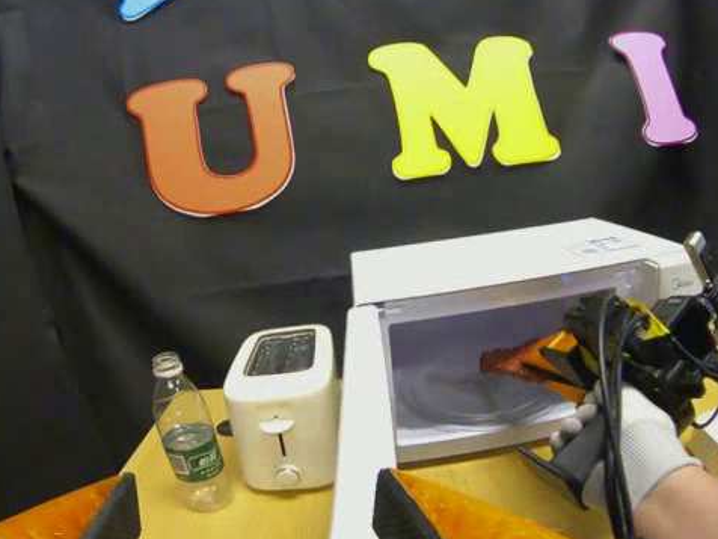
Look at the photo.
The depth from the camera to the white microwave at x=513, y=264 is 50.2 cm.
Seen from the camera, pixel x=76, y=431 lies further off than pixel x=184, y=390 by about 31.3 cm.
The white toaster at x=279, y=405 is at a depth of 45.3 cm.
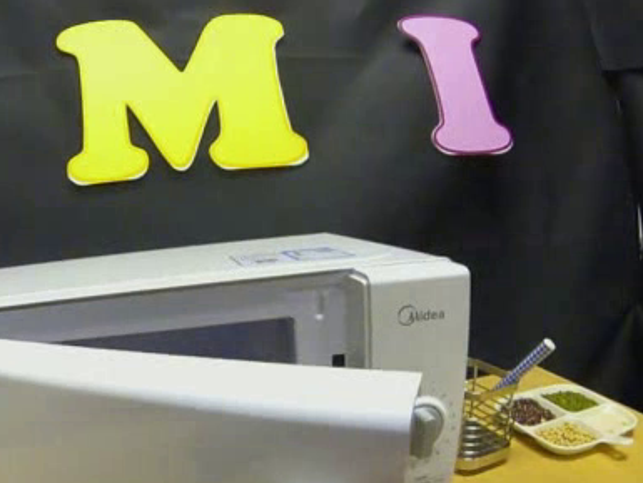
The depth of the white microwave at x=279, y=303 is 31.0 cm.
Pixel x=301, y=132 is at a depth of 77.8 cm.
